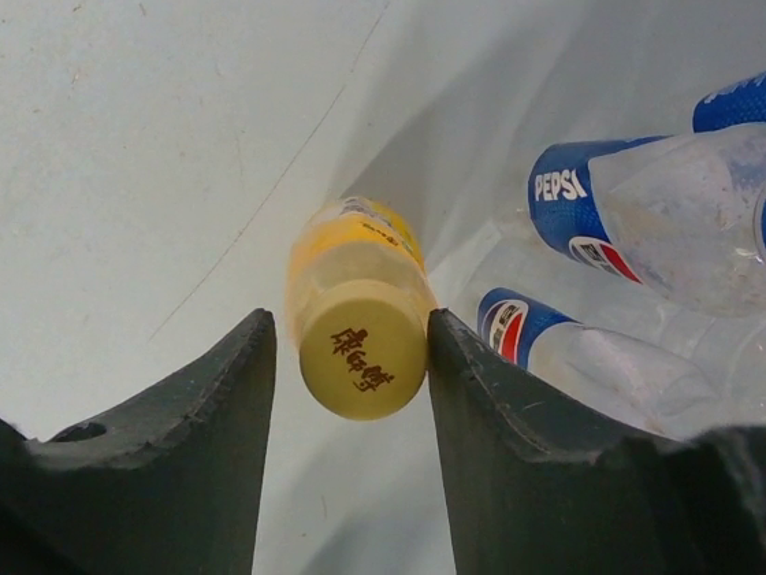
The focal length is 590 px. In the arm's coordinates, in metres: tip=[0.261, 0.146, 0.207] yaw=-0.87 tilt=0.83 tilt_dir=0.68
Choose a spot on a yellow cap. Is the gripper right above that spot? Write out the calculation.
Yellow cap: at (361, 341)
Where the gripper would land: (349, 318)
Offset right in the picture ≈ 0.002 m
Offset up in the picture ≈ -0.003 m
Picture right, in the arm's axes = (cos(yaw), sin(yaw)) = (cos(-0.87), sin(-0.87)) = (0.645, -0.764)
Picture up, in the arm's axes = (-sin(yaw), cos(yaw)) = (0.764, 0.645)
Move = offset right × picture right + offset up × picture up = 0.002 × (0.645, -0.764) + (-0.003) × (0.764, 0.645) = (-0.001, -0.003) m
Target = tip + move = (0.261, 0.146) + (-0.001, -0.003) = (0.260, 0.143) m
Distance to move = √((-0.001)² + (-0.003)²) = 0.003 m
Lined up (within 0.02 m)? 0.003 < 0.02, so yes
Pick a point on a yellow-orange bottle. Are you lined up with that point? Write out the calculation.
Yellow-orange bottle: at (361, 301)
Where the gripper would land: (349, 318)
Offset right in the picture ≈ 0.002 m
Offset up in the picture ≈ 0.006 m
Picture right, in the arm's axes = (cos(yaw), sin(yaw)) = (cos(-0.87), sin(-0.87)) = (0.645, -0.764)
Picture up, in the arm's axes = (-sin(yaw), cos(yaw)) = (0.764, 0.645)
Move = offset right × picture right + offset up × picture up = 0.002 × (0.645, -0.764) + 0.006 × (0.764, 0.645) = (0.006, 0.002) m
Target = tip + move = (0.261, 0.146) + (0.006, 0.002) = (0.267, 0.148) m
Distance to move = √(0.006² + 0.002²) = 0.006 m
Lined up (within 0.02 m)? 0.006 < 0.02, so yes
